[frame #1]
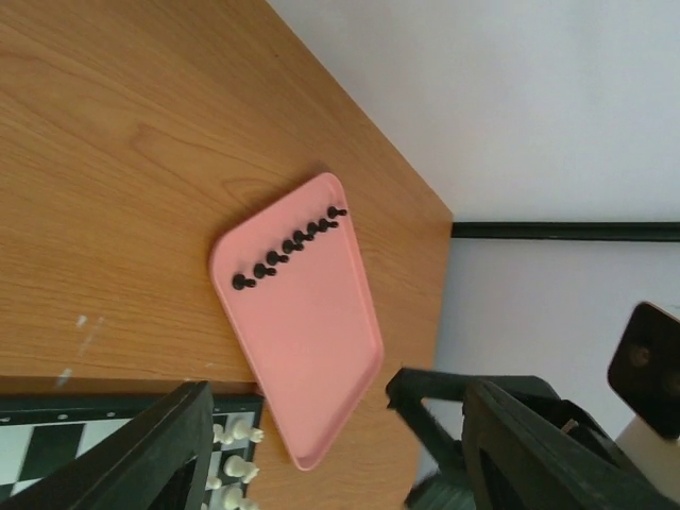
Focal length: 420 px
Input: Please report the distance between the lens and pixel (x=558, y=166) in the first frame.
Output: 620 millimeters
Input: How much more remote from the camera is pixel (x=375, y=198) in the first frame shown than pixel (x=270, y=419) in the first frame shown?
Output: 169 millimeters
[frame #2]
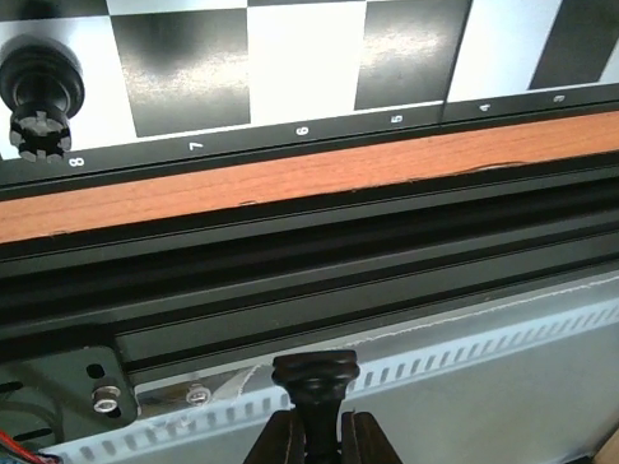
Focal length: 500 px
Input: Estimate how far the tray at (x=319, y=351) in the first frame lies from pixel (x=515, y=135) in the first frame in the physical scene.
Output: 392 millimeters
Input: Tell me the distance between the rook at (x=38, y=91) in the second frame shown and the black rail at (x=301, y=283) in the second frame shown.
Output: 139 millimeters
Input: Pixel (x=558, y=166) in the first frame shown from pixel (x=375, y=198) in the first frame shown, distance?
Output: 280 millimeters
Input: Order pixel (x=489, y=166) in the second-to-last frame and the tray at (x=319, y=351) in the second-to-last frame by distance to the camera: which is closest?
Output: the tray at (x=319, y=351) in the second-to-last frame
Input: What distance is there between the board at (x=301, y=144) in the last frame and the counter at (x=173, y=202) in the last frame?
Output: 50 millimeters
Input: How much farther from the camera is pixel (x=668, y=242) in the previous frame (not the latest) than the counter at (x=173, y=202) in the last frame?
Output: 566 millimeters
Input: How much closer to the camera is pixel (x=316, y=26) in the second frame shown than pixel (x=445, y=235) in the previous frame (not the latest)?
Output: 735 millimeters
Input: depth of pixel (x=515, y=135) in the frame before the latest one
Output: 565 millimeters
